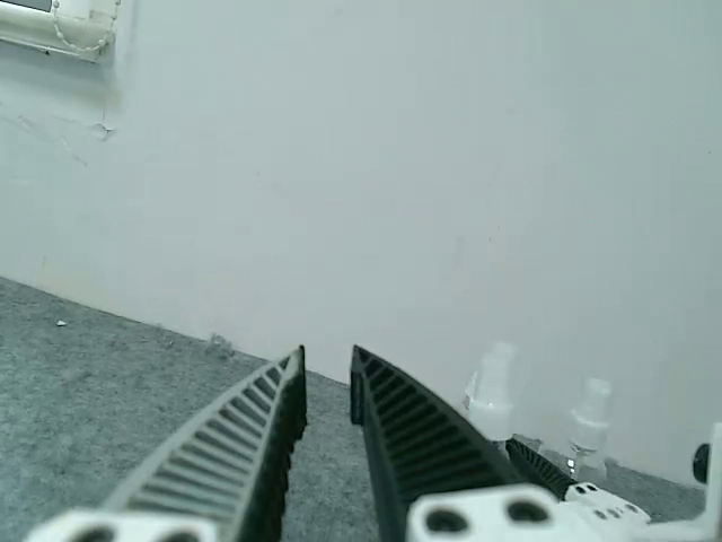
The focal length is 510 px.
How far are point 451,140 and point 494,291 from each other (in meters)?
0.146

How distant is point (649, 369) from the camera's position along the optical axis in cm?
47.2

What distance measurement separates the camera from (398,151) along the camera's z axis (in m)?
0.466

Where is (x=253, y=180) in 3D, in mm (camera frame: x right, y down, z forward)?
(-107, -95, 507)

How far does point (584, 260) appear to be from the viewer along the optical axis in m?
0.454

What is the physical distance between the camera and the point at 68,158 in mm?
548

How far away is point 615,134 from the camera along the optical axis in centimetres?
42.1

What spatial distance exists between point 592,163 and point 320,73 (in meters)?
0.251

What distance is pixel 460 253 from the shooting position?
47.9 centimetres

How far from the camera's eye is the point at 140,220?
0.549 m

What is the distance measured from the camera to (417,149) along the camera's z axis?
462mm

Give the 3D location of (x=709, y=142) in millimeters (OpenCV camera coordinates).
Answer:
(279, -106, 407)

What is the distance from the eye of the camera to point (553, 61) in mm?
419

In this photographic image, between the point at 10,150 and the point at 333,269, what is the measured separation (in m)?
0.385

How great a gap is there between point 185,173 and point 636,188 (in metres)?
0.422

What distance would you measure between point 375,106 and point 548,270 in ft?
0.711

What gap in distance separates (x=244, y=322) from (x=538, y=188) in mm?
333

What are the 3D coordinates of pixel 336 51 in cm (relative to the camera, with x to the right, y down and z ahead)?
(-2.1, -20.0, 45.7)
